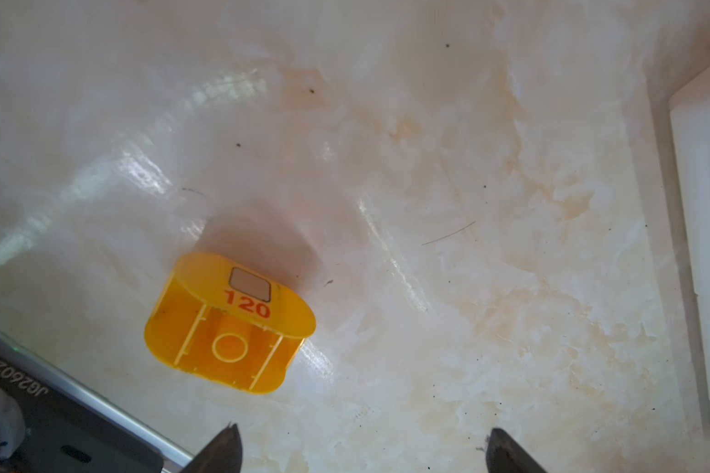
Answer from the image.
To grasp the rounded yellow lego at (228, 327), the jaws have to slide left.
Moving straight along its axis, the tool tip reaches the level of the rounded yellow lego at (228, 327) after 1.4 in.
